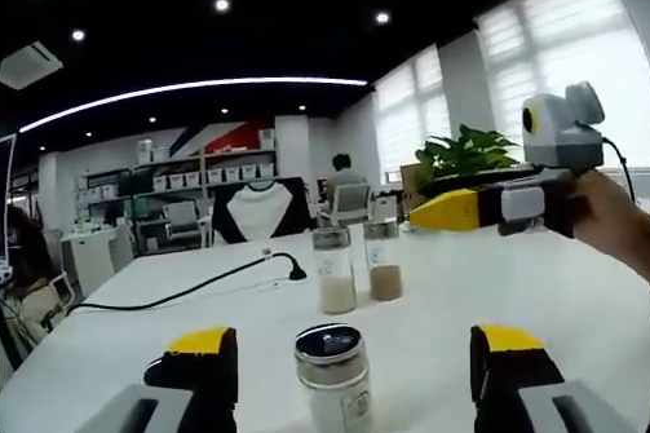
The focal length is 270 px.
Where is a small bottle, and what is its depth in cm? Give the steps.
Location: (331, 242)
Endpoints: (318, 272), (352, 268)
Span in the image = √((352 - 318)² + (272 - 268)²) = 34 px
Actual span ≈ 4.7 cm
Distance from the camera = focal length × actual span / span in the image = 270 × 4.7 / 34 = 37.3 cm
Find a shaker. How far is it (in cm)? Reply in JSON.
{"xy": [331, 361], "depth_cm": 13.5}
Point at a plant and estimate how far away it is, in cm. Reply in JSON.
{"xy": [478, 151], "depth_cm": 85.4}
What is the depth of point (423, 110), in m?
3.34
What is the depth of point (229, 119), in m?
4.79
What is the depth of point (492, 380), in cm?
7.1
